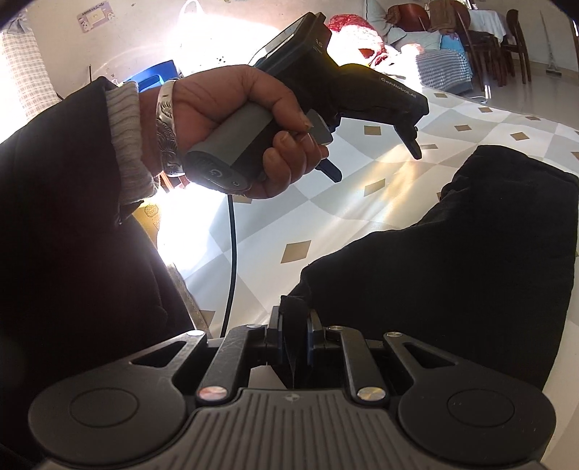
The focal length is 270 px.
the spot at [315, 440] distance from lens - 1.7 in
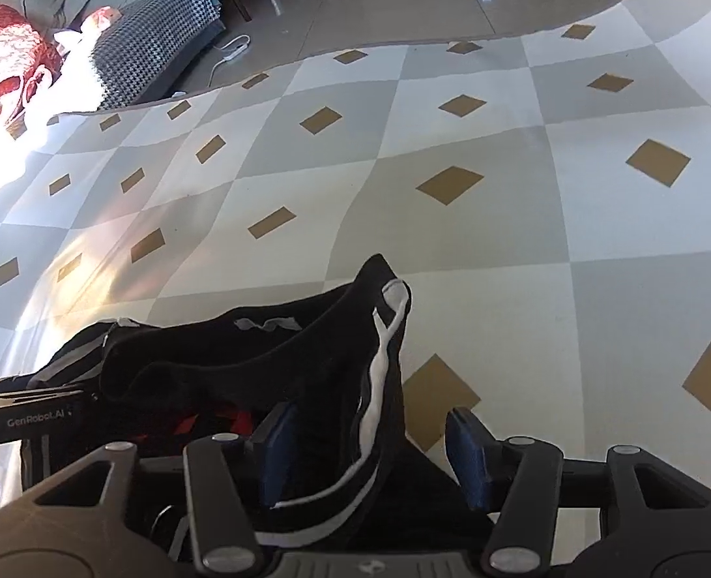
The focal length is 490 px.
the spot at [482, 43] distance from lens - 25.2 in
